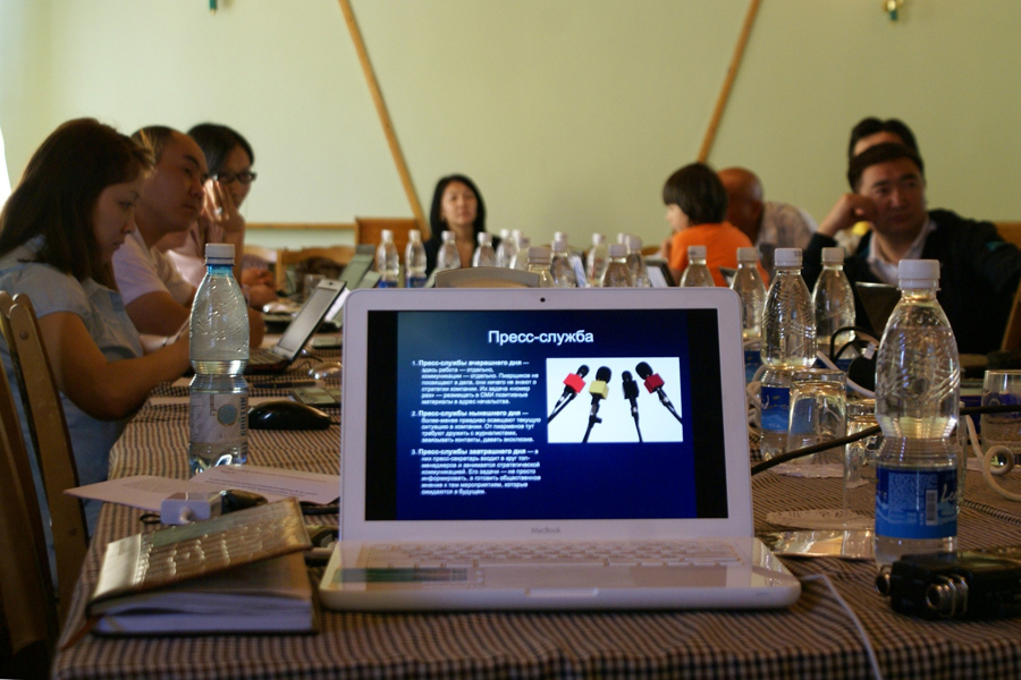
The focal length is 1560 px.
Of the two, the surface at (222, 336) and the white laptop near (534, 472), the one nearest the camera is the white laptop near (534, 472).
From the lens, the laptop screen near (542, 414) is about 4.0 feet away.
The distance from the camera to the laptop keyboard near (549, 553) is 3.8 feet.
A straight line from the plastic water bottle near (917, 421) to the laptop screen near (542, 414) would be 1.1 feet long.
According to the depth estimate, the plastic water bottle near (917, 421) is 4.4 feet from the camera.
